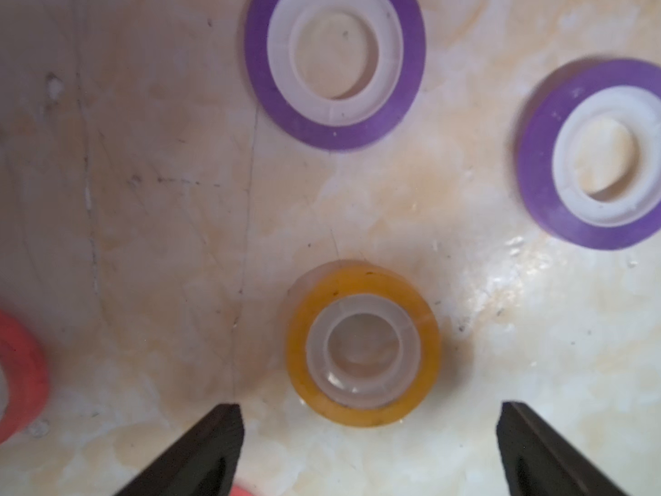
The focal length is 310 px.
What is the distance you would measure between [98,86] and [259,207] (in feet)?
0.200

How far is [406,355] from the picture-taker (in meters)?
0.110

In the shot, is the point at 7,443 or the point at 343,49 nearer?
the point at 343,49

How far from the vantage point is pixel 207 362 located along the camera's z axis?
0.120 metres

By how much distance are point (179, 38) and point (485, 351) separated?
0.469 ft

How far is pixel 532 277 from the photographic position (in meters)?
0.101

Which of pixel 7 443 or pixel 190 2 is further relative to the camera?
pixel 7 443

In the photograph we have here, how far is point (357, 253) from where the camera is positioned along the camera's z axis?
0.107m

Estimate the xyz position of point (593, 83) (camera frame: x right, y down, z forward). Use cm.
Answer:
(8.3, -4.8, 8.7)

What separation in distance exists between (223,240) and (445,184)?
78 mm

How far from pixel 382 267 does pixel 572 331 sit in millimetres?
74

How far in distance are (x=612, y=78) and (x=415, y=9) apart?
0.065 m

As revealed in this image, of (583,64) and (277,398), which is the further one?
(277,398)

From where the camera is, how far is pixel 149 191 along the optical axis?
0.111m

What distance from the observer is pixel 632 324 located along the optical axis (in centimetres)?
10.0

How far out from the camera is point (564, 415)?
0.109 meters

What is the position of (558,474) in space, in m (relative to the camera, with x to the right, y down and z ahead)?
(0.050, 0.047, 0.062)

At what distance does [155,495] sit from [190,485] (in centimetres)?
1.4

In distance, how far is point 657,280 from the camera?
0.096 m

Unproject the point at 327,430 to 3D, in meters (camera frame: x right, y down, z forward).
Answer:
(0.000, 0.066, 0.120)

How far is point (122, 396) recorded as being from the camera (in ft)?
0.413
